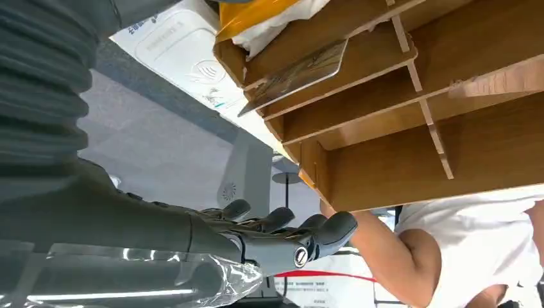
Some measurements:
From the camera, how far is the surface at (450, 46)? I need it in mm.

About 157 millimeters

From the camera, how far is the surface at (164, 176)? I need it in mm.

About 2672 millimeters

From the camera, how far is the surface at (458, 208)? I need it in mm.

About 704 millimeters

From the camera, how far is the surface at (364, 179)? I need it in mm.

About 236 millimeters

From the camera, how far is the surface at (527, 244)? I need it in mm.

About 733 millimeters

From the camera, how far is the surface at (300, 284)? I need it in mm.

About 5291 millimeters

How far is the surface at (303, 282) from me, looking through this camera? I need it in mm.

About 5267 millimeters

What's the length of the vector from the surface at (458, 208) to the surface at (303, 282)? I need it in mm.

About 5102 millimeters

